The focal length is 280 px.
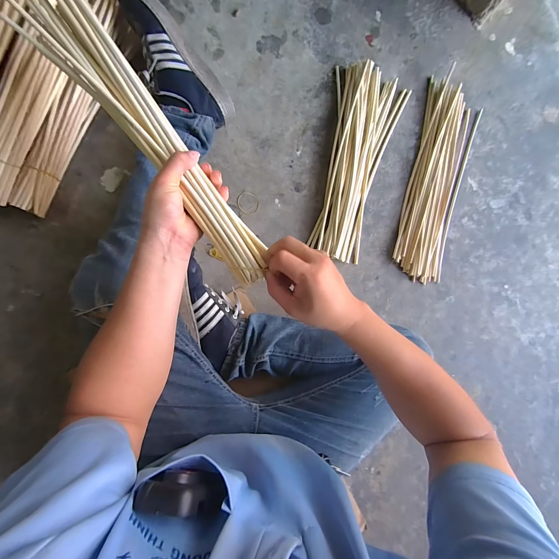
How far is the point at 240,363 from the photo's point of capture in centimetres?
51.5

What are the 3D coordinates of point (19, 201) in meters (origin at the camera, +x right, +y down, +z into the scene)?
(-0.475, -0.143, 0.511)

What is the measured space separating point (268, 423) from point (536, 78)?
41.03 inches

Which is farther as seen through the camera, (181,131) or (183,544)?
(181,131)

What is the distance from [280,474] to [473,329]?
597 mm

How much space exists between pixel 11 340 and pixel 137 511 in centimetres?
51.6

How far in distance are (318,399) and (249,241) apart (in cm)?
31.5

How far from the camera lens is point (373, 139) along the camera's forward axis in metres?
0.636

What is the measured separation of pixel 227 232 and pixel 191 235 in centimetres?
4.4

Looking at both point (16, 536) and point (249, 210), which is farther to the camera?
point (249, 210)

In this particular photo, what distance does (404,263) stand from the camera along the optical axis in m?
0.647

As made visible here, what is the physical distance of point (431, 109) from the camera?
66.0 centimetres

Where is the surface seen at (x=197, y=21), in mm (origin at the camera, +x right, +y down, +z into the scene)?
(-177, -557, 604)

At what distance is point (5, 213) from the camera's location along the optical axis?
1.752ft

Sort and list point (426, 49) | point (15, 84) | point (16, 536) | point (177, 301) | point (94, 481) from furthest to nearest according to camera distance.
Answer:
point (426, 49), point (15, 84), point (177, 301), point (94, 481), point (16, 536)

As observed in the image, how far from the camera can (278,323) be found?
0.572 m

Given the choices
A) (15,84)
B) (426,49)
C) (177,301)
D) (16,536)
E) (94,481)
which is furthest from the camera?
(426,49)

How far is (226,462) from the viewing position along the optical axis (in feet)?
1.169

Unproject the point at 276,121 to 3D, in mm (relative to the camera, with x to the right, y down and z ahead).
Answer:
(-6, -353, 626)

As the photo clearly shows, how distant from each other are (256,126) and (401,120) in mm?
348

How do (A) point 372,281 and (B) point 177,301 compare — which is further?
(A) point 372,281

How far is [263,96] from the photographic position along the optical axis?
24.55 inches

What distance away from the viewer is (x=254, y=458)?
1.132 feet
